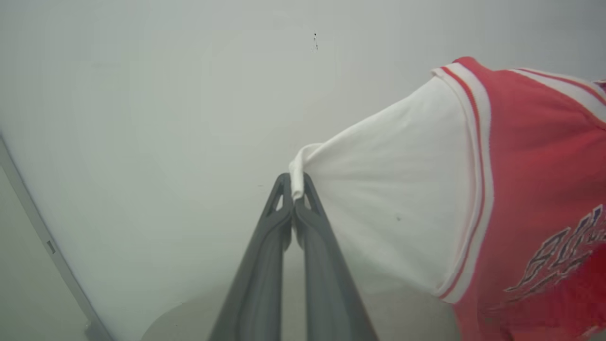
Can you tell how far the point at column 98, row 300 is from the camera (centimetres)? 68 cm
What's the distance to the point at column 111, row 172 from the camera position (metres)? 0.59 m
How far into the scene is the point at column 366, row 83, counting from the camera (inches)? 22 in
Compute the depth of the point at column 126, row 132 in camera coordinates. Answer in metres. 0.57 m
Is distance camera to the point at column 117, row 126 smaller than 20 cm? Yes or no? no
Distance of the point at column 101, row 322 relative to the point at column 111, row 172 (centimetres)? 51 cm
